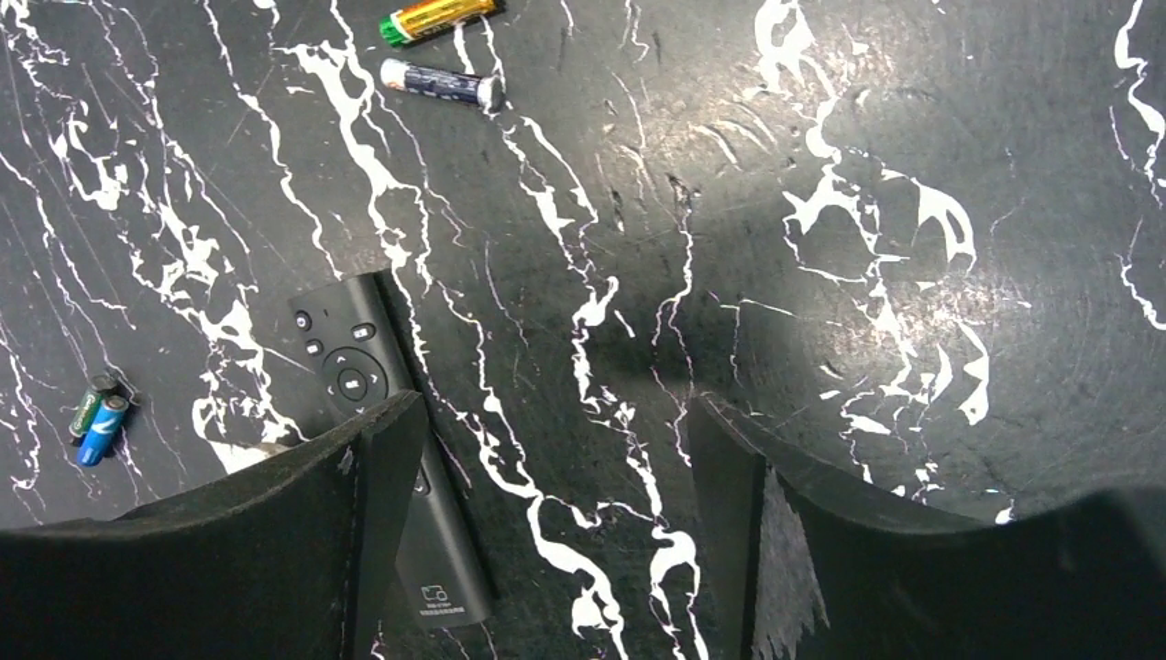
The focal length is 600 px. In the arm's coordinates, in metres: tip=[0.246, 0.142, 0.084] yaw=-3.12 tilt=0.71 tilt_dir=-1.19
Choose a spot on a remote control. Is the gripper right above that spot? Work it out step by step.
Remote control: pixel (341, 315)
Where the gripper would land: (618, 342)
Gap right in the image ≈ -0.106 m
Gap up in the image ≈ 0.008 m
Image right, in the arm's axes = (cos(yaw), sin(yaw)) = (cos(-3.12), sin(-3.12)) = (-1.000, -0.022)
Image up, in the arm's axes = (-sin(yaw), cos(yaw)) = (0.022, -1.000)
Move = gap right × image right + gap up × image up = -0.106 × (-1.000, -0.022) + 0.008 × (0.022, -1.000) = (0.106, -0.006) m
Goal = tip + move = (0.246, 0.142) + (0.106, -0.006) = (0.352, 0.136) m
Distance to move = √(0.106² + (-0.006)²) = 0.106 m
Lined up (within 0.02 m)? 0.106 ≥ 0.02, so no
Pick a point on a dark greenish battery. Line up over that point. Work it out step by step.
Dark greenish battery: pixel (103, 385)
Where the gripper would land: (618, 342)
Gap right in the image ≈ -0.251 m
Gap up in the image ≈ -0.034 m
Image right, in the arm's axes = (cos(yaw), sin(yaw)) = (cos(-3.12), sin(-3.12)) = (-1.000, -0.022)
Image up, in the arm's axes = (-sin(yaw), cos(yaw)) = (0.022, -1.000)
Move = gap right × image right + gap up × image up = -0.251 × (-1.000, -0.022) + (-0.034) × (0.022, -1.000) = (0.250, 0.040) m
Goal = tip + move = (0.246, 0.142) + (0.250, 0.040) = (0.496, 0.182) m
Distance to move = √(0.250² + 0.040²) = 0.253 m
Already lined up (within 0.02 m)? 0.253 ≥ 0.02, so no
